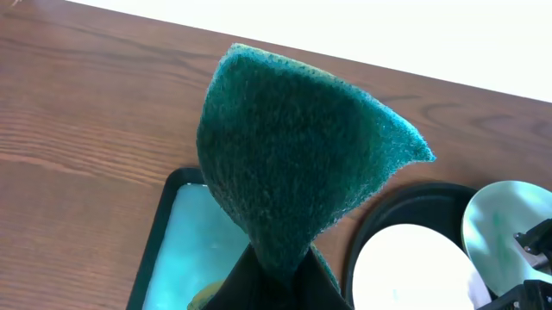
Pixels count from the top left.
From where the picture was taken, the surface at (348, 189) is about 7.2 centimeters away.
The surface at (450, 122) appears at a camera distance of 53.4 centimeters.
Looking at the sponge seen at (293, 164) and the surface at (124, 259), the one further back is the surface at (124, 259).
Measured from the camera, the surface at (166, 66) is 50.1 centimeters away.
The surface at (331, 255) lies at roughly 37.6 centimeters from the camera.
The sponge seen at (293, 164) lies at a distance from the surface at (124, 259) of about 34.9 centimeters.
